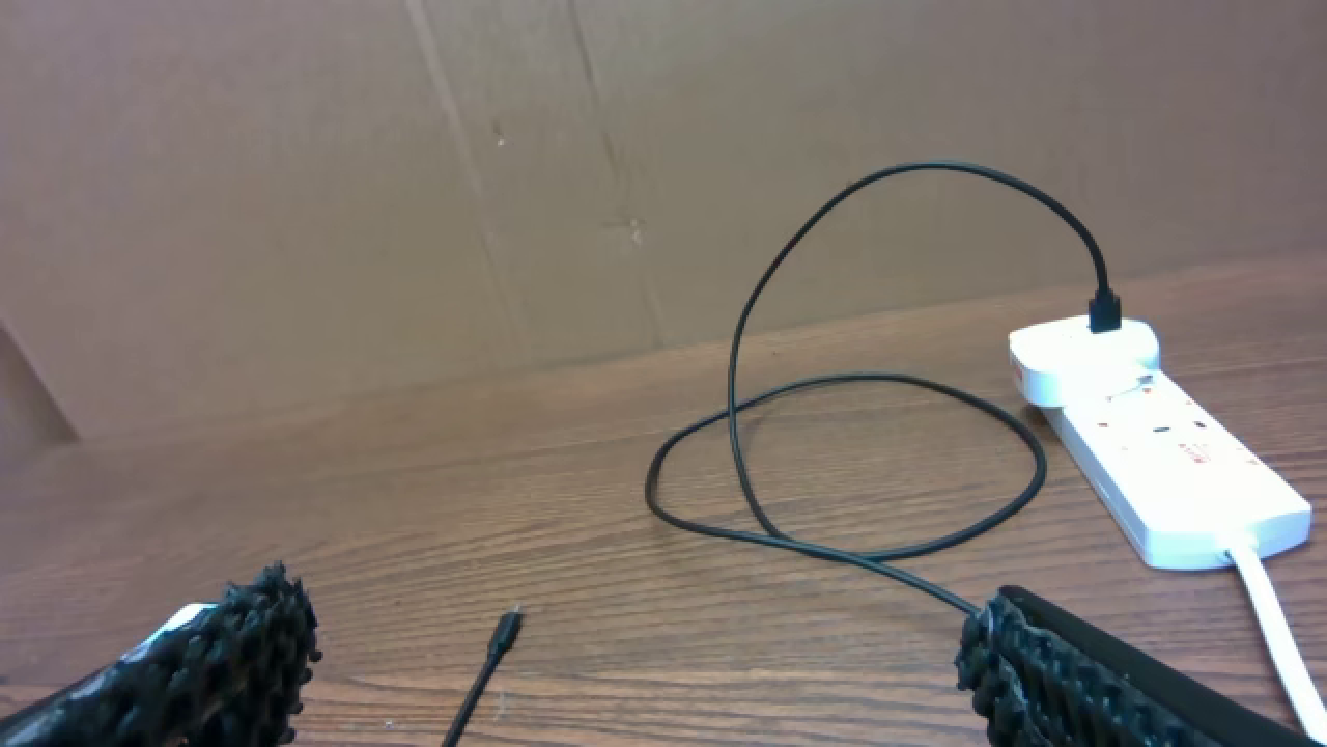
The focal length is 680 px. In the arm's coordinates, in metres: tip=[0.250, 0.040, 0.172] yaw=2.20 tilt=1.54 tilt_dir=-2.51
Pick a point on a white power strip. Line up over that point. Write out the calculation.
White power strip: pixel (1209, 511)
Spot straight below the gripper: below the image
Offset right in the image ≈ 0.200 m
Offset up in the image ≈ 0.160 m
Image right, in the arm's axes = (cos(yaw), sin(yaw)) = (cos(2.20), sin(2.20)) = (-0.589, 0.808)
Image up, in the arm's axes = (-sin(yaw), cos(yaw)) = (-0.808, -0.589)
Move = offset right × image right + offset up × image up = 0.200 × (-0.589, 0.808) + 0.160 × (-0.808, -0.589) = (-0.247, 0.067) m
Goal = tip + move = (0.250, 0.040) + (-0.247, 0.067) = (0.003, 0.107) m
Distance to move = √((-0.247)² + 0.067²) = 0.256 m
Already lined up (within 0.02 m)? 0.256 ≥ 0.02, so no
